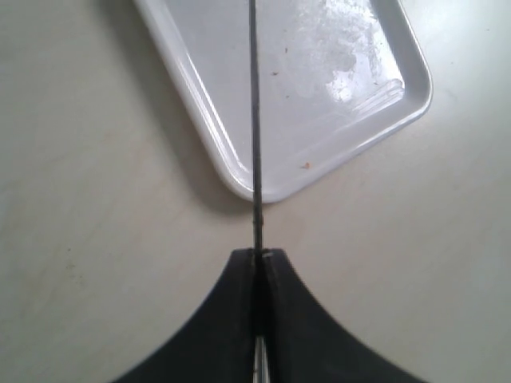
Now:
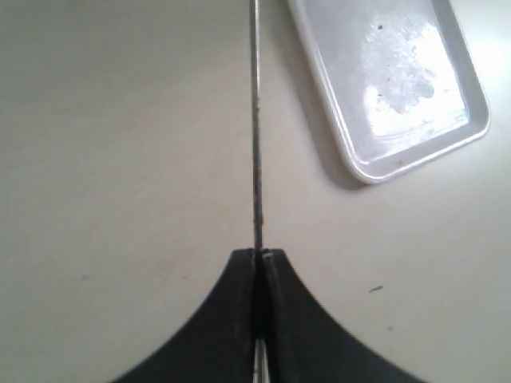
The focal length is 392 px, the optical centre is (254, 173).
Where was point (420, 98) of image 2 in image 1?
[335, 72]
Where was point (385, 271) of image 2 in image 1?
hidden
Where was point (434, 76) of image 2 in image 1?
[354, 38]
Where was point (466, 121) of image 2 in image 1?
[402, 95]
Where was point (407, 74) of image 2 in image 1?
[314, 40]
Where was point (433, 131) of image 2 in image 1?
[355, 114]
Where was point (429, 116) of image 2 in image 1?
[349, 94]
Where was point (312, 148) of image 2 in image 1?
[170, 165]
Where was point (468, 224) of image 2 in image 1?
[409, 229]
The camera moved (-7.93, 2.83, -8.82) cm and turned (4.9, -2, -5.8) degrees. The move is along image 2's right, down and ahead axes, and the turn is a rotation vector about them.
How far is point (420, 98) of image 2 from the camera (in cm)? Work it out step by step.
Match in image 1: (335, 72)
Lens distortion: small
With the camera's turn undone = (335, 72) rotated by (-4.9, 2, 5.8) degrees = (356, 116)
Parallax in x = 356 - 420 = -64 px
Pixels from centre = 356 - 254 = 102 px
Depth = (focal length · move right - pixels from centre · move ahead) / parallax = (392 · (-7.93) - 102 · (-8.82)) / (-64) = (-3108.56 - (-899.64)) / (-64) = -2208.92 / (-64) = 34.5 cm
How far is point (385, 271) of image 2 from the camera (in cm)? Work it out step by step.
Match in image 1: hidden, so can't triangulate
Depth ≈ 30.4 cm
